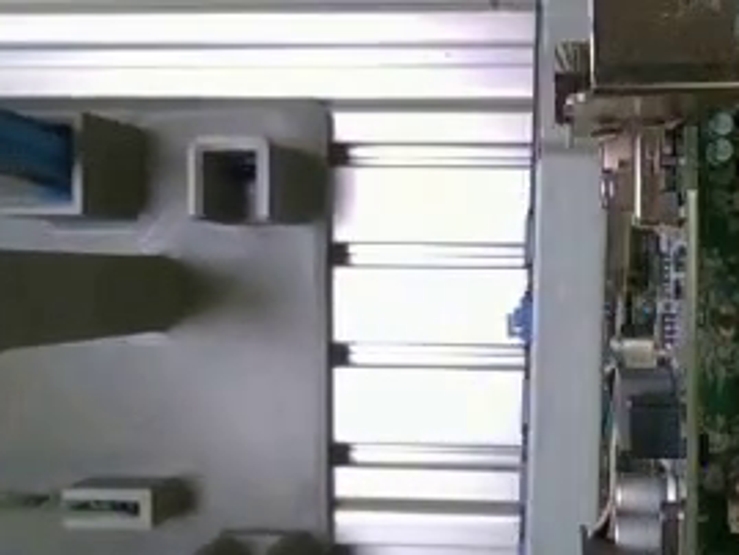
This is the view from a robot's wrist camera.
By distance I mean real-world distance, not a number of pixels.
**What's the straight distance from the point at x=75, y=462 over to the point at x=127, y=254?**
My estimate is 8.5 cm.

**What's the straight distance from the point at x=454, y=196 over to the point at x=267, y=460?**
My estimate is 12.6 cm.

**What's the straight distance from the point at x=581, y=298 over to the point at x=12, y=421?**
My estimate is 29.0 cm.

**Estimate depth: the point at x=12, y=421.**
It's about 45.6 cm away.

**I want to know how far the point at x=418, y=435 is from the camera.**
42.7 cm, roughly.

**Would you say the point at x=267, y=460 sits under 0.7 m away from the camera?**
Yes.

